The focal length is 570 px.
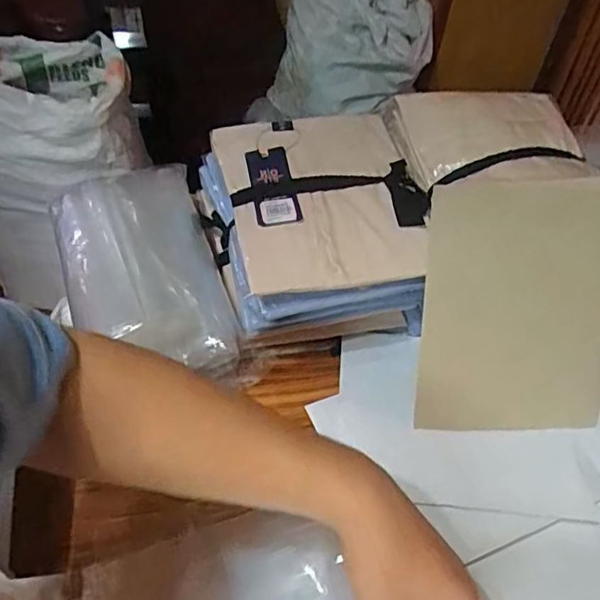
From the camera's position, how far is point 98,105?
3.888ft

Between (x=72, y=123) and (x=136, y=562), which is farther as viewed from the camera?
(x=72, y=123)

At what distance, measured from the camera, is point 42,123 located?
1209 millimetres

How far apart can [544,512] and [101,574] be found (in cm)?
40.7

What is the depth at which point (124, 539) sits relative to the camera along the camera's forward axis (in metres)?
0.499

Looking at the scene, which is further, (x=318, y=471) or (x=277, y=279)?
(x=277, y=279)

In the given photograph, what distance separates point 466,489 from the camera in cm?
54.8

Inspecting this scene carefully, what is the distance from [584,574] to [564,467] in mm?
100

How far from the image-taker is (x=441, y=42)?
4.664 ft

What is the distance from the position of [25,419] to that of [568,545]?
48.1 centimetres

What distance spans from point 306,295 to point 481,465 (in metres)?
0.244

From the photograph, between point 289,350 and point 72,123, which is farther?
point 72,123

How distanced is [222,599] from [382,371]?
279mm

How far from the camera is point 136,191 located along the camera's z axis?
669mm

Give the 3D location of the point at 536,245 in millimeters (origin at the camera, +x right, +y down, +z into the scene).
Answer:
(245, -57, 587)

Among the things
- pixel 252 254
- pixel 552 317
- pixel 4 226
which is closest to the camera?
pixel 252 254

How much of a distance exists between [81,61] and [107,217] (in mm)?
890

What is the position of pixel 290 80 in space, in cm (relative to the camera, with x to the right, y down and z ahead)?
(-2.6, -60.5, 156.0)

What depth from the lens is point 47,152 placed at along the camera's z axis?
124.3cm

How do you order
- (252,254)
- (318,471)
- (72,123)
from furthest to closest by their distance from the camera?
1. (72,123)
2. (252,254)
3. (318,471)

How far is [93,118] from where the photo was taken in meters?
1.210

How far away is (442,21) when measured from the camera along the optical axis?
143.1cm

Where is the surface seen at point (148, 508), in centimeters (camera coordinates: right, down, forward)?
(-13.8, 19.1, 51.8)
